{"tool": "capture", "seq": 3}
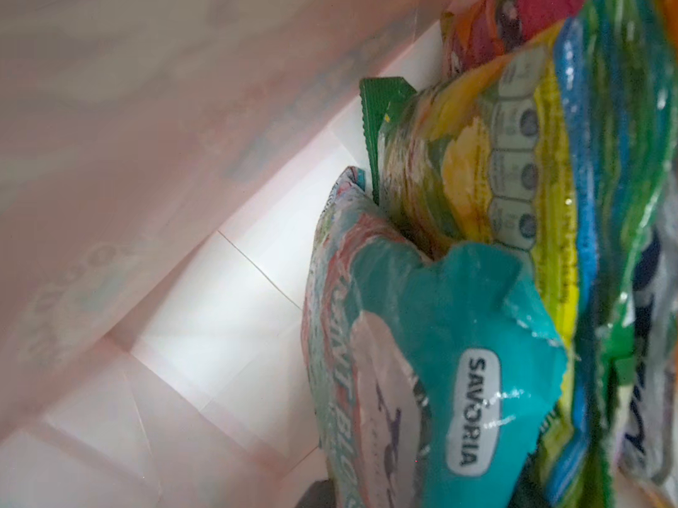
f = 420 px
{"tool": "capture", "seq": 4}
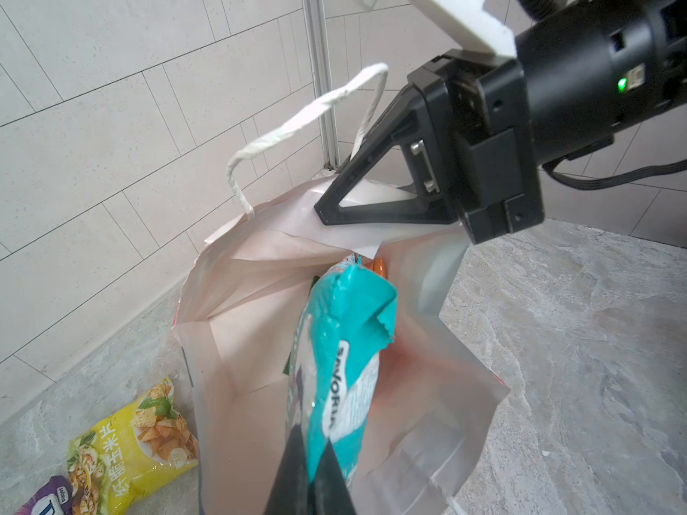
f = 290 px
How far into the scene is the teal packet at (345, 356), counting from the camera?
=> From the lens, the teal packet at (345, 356) is about 0.083 metres away.
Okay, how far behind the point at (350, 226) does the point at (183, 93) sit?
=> From the camera, the point at (183, 93) is more distant than the point at (350, 226) by 0.308 metres.
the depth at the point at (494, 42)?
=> Measured from the camera, the point at (494, 42) is 0.125 metres away.
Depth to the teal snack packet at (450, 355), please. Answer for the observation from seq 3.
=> The depth of the teal snack packet at (450, 355) is 0.071 metres.
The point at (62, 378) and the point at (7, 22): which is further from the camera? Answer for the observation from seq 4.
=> Checking the point at (62, 378) against the point at (7, 22), the farther from the camera turns out to be the point at (62, 378).
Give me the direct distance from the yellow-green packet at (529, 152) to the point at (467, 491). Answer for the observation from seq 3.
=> The distance separating the yellow-green packet at (529, 152) and the point at (467, 491) is roughly 0.063 metres.
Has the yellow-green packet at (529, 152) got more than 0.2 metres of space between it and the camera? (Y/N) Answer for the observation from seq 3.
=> N
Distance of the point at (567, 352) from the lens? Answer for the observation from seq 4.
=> The camera depth at the point at (567, 352) is 0.395 metres.
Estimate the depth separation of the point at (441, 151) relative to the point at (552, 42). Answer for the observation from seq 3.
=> The depth gap between the point at (552, 42) and the farther point at (441, 151) is 0.030 metres.
